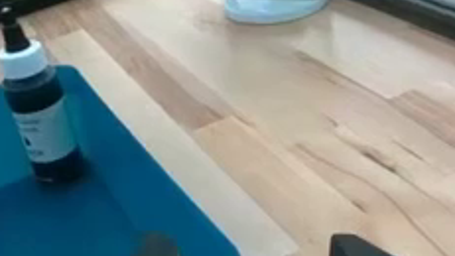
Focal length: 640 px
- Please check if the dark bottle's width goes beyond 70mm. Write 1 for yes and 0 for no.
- 0
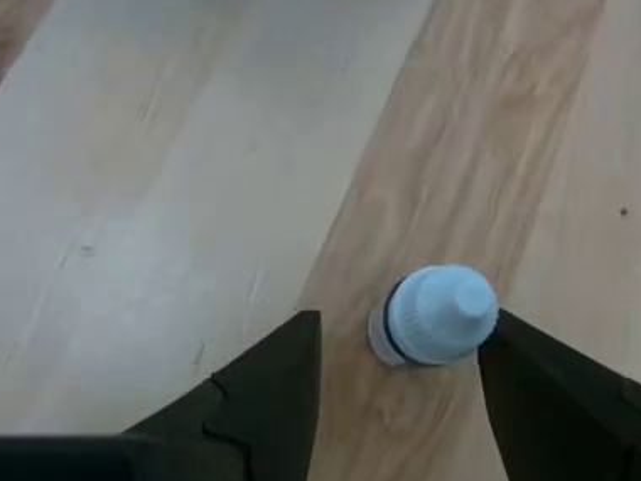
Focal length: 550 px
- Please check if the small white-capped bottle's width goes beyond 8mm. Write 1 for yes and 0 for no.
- 1
